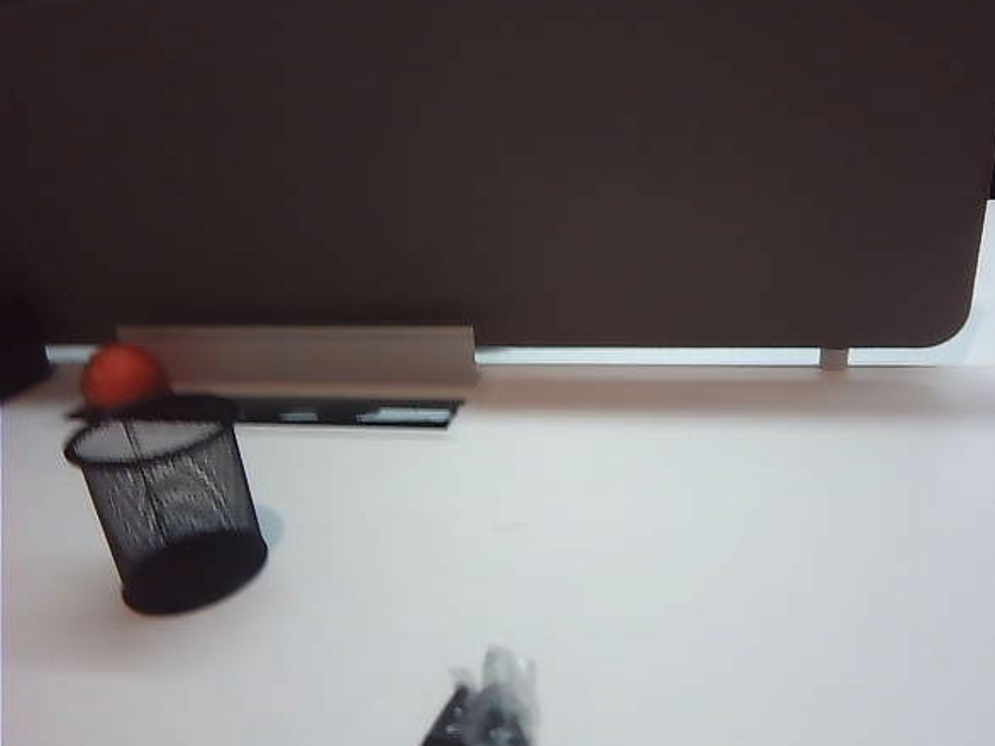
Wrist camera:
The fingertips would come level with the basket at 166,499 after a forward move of 267 mm.
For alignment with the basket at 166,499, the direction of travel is left.
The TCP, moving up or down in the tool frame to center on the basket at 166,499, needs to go 188 mm down.
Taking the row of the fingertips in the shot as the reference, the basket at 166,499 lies above it.
